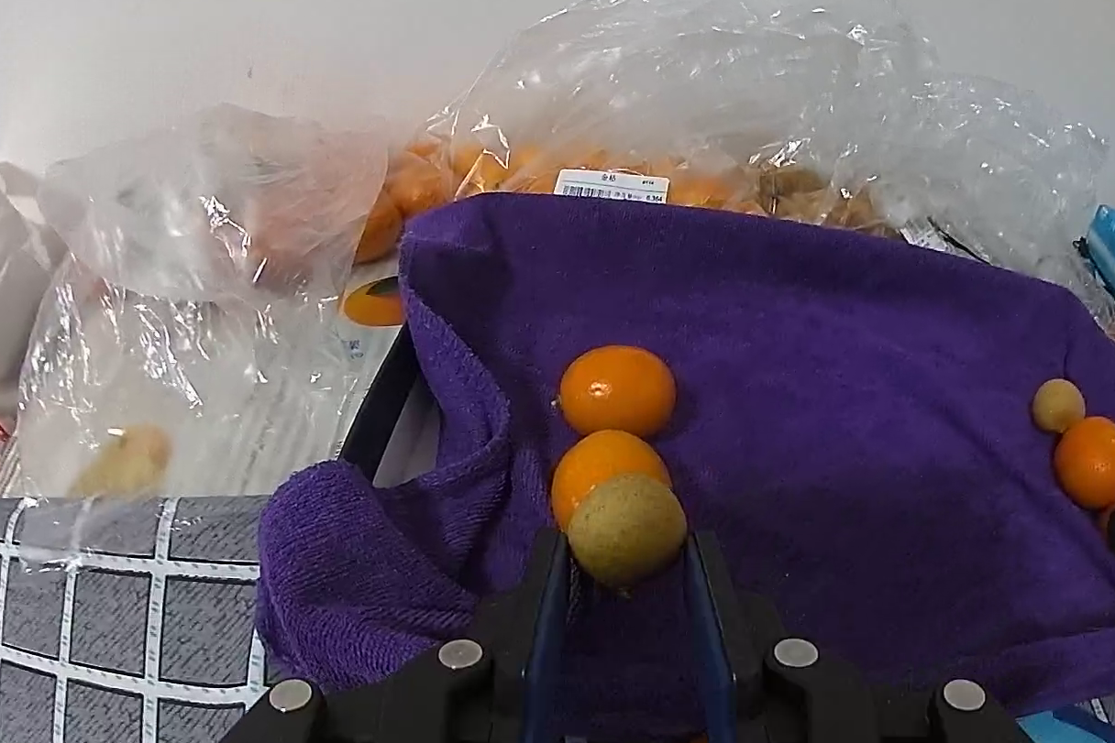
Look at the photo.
Operator: If the goal is to get the purple towel at <860, 452> nearer the photo's vertical midline, should I tap its left or right side?
Robot: Right
Operator: Which side, left or right, should the arm veer to avoid clipping the purple towel at <860, 452>?
Robot: Left
